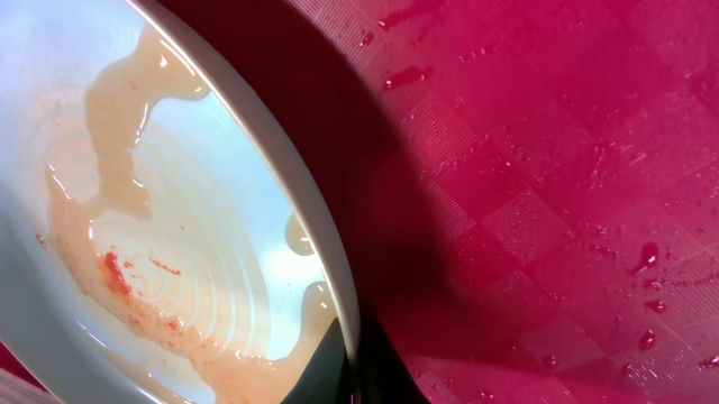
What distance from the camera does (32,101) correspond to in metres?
0.110

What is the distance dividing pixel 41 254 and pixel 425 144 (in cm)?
16.6

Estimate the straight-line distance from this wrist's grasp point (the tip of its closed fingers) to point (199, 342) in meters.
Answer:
0.064

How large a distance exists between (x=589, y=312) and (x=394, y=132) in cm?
5.2

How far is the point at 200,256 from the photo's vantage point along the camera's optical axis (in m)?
0.107

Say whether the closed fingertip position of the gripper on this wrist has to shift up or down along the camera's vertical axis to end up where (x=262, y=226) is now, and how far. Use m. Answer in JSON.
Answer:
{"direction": "up", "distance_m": 0.028}

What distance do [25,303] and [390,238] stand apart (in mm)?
166

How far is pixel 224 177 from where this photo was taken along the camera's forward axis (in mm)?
89

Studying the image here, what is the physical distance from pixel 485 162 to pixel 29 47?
4.83 inches

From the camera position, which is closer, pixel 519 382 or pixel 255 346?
pixel 519 382

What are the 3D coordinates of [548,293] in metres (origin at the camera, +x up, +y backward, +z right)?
(-0.019, -0.072, 0.038)

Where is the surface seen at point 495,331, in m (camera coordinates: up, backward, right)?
(-0.029, -0.081, 0.031)

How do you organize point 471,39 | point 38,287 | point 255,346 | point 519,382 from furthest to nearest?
point 38,287, point 255,346, point 519,382, point 471,39

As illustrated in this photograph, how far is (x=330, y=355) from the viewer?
71mm

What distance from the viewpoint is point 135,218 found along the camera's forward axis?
112mm

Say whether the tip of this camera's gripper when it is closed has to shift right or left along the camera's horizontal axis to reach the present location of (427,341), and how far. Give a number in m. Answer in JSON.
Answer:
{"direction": "right", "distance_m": 0.018}

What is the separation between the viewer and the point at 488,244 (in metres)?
0.074

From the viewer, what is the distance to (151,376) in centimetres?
14.5

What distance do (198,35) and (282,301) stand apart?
68 mm

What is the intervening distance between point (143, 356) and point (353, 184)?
123 mm

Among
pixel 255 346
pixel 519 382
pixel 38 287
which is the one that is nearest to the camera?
pixel 519 382

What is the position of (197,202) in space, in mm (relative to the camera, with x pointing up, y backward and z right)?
(-1, -97, -42)

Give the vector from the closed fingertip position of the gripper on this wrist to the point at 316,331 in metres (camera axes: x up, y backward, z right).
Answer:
(-0.001, -0.003, -0.011)

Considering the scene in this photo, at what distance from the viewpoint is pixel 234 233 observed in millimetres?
96

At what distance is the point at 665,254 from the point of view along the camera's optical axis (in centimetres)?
6.2

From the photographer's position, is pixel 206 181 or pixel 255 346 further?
pixel 255 346

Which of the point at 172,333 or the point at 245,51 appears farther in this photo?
the point at 172,333
